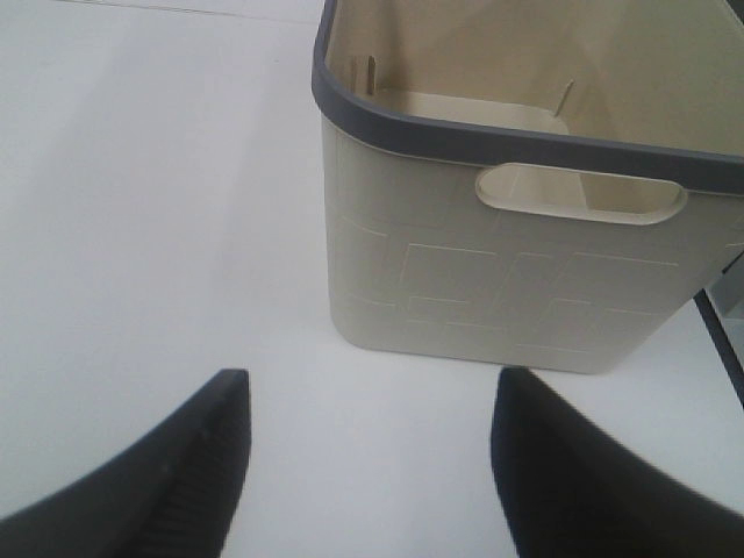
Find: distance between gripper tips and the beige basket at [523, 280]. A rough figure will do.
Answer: 9 inches.
